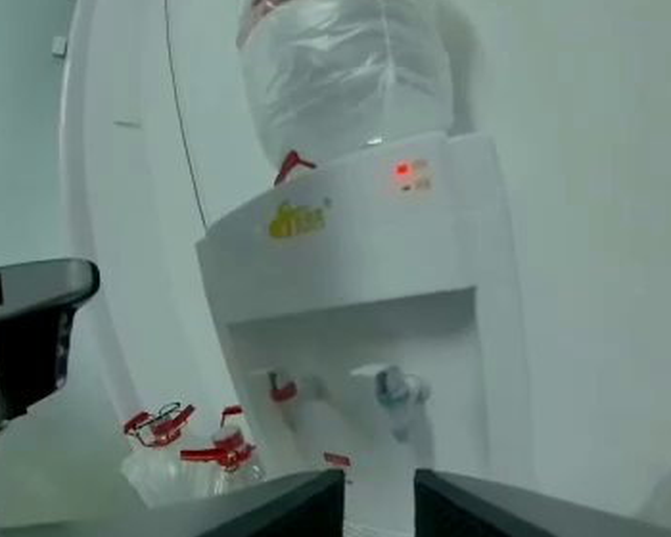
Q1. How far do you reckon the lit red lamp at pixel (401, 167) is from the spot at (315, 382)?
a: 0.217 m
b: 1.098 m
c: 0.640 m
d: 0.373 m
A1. a

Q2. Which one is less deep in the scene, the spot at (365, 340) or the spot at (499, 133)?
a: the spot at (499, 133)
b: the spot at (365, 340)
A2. b

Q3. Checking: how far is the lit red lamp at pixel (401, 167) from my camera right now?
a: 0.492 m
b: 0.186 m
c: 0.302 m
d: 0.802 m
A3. b

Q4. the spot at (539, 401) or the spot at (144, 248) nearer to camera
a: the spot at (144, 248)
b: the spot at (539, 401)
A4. b

